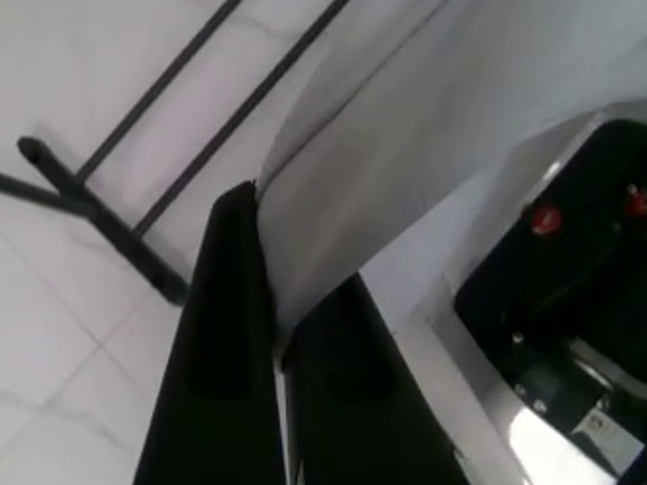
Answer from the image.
**Question:** Taking depth into account, what's the distance between the spot at pixel (x=512, y=373) and the spot at pixel (x=163, y=312), in centimetres?
**Answer:** approx. 52.8 centimeters

**Question:** How much deeper does the spot at pixel (x=163, y=312) sit in the image than the spot at pixel (x=512, y=373), in centimetres?
**Answer:** approx. 27.7 centimeters

**Question:** What is the depth value of the spot at pixel (x=0, y=414), in centimetres?
**Answer:** approx. 98.3 centimeters

**Question:** What is the direct line distance between the spot at pixel (x=0, y=414) and the spot at pixel (x=549, y=192), in centimetres?
**Answer:** approx. 88.7 centimeters

**Question:** Please identify which of the spot at pixel (x=574, y=366) and the spot at pixel (x=124, y=225) is nearest the camera.
**Answer:** the spot at pixel (x=574, y=366)

**Question:** Could you estimate how far the spot at pixel (x=549, y=192) is from the camera, in centimetres?
**Answer:** approx. 70.3 centimeters

